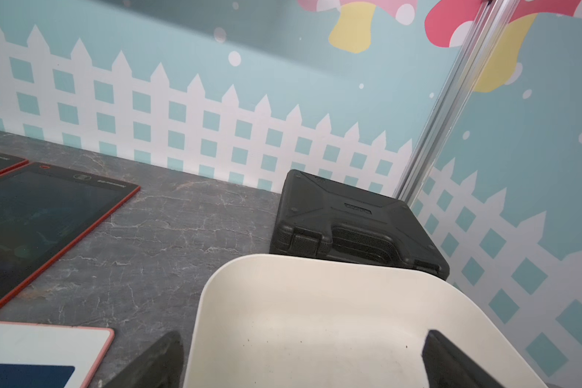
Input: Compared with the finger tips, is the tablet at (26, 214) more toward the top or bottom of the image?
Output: top
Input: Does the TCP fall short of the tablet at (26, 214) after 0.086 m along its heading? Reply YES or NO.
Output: YES
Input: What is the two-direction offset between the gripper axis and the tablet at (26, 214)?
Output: left 31.3 cm, down 4.0 cm
